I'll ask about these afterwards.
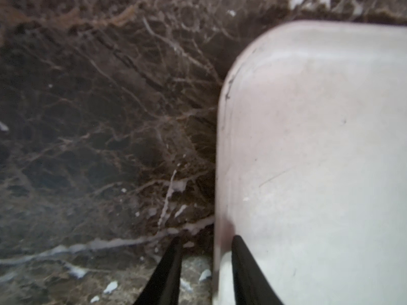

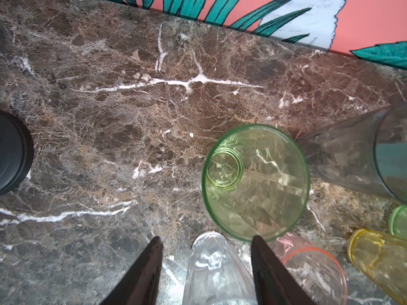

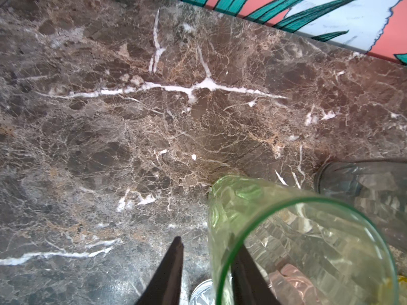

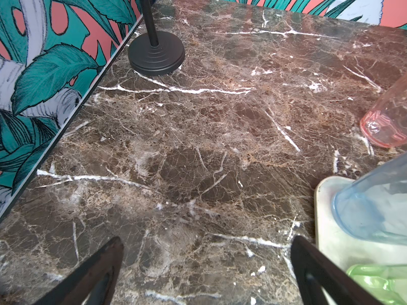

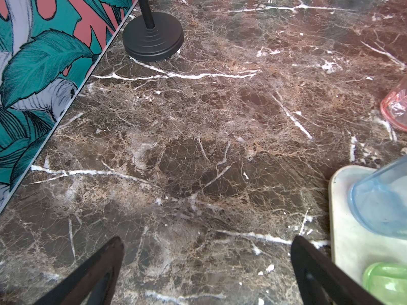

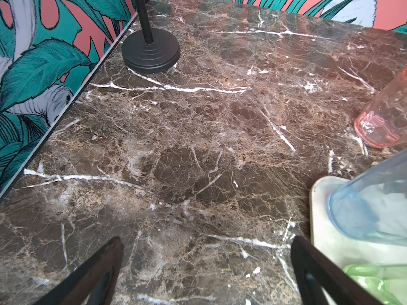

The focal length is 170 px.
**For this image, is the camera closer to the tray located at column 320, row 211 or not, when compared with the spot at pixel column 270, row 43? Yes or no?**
Yes.

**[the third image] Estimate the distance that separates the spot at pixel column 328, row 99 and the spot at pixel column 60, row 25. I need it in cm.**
I'd say 33.6 centimeters.

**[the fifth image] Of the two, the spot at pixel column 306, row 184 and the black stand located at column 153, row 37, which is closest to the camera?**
The spot at pixel column 306, row 184.

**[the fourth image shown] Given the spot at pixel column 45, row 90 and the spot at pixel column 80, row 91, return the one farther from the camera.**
The spot at pixel column 80, row 91 is further away.

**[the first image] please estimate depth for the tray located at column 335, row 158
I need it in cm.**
Roughly 9.2 centimeters from the viewpoint.

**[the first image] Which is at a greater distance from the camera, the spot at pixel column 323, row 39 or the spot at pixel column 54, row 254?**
The spot at pixel column 54, row 254 is deeper.

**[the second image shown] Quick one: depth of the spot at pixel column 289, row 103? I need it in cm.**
Looks like 27.9 centimeters.

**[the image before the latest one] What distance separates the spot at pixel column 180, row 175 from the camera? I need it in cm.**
The spot at pixel column 180, row 175 sits about 22.8 centimeters away.

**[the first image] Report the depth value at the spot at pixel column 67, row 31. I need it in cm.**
I'd say 7.1 centimeters.

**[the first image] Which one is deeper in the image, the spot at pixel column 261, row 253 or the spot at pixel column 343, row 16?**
The spot at pixel column 261, row 253 is the more distant one.

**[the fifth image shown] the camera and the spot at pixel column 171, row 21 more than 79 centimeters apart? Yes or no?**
No.

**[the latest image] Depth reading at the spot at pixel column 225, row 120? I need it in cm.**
28.5 centimeters from the camera.

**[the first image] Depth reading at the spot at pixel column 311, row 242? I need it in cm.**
Roughly 10.3 centimeters from the viewpoint.

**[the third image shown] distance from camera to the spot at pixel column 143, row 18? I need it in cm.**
Its depth is about 20.0 centimeters.

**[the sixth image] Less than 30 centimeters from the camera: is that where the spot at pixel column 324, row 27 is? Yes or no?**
No.

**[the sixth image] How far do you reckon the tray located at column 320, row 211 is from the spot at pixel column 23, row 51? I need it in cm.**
Roughly 47.1 centimeters in a straight line.

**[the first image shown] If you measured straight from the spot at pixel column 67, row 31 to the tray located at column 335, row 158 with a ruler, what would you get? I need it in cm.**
Roughly 13.9 centimeters.

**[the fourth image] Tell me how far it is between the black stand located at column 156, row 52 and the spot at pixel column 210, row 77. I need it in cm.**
11.5 centimeters or so.

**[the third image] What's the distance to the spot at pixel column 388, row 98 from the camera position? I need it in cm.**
23.0 centimeters or so.

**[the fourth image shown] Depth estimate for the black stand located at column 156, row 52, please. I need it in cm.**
The camera is 33.0 centimeters from the black stand located at column 156, row 52.

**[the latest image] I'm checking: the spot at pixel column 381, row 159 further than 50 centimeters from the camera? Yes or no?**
No.

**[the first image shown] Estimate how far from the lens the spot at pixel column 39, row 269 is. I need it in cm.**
It's roughly 9.4 centimeters from the lens.

